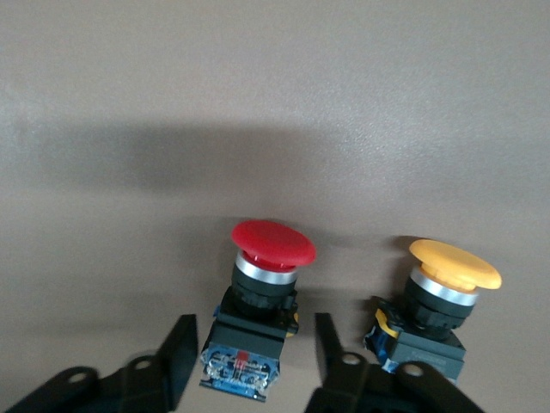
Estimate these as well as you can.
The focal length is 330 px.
(1) What is the true 3D distance from the spot at column 291, row 24 to the orange button at column 438, row 305? In centimeters, please. A rough figure will do.
Solution: It comes to 14cm.
(2) Which of the spot at column 55, row 337 and the orange button at column 438, row 305 is the camera farther from?
Solution: The spot at column 55, row 337 is further.
(3) What's farther from the viewpoint: the spot at column 65, row 17 or the spot at column 134, row 335?
Solution: the spot at column 134, row 335
(4) Tell me the distance from the camera to the spot at column 291, row 24. In centimeters, please. A rough figure will do.
Solution: I'd say 15cm.
(5) Based on this photo, what's the distance between the spot at column 134, row 335 and the spot at column 65, row 17? In centimeters, please. A rough figure will do.
Solution: ~16cm
(6) In this picture, how far from the camera is the spot at column 344, row 190? In centimeters, please. A rough figure will do.
Solution: The camera is 16cm from the spot at column 344, row 190.
(7) How far away from the viewer does the spot at column 86, row 44 sit? In centimeters, please. A rough figure will do.
Solution: That's 15cm.
(8) Tell me how far into the scene the spot at column 265, row 319 sits, measured from the camera. In centimeters, please. A rough figure will do.
Solution: Estimated at 15cm.
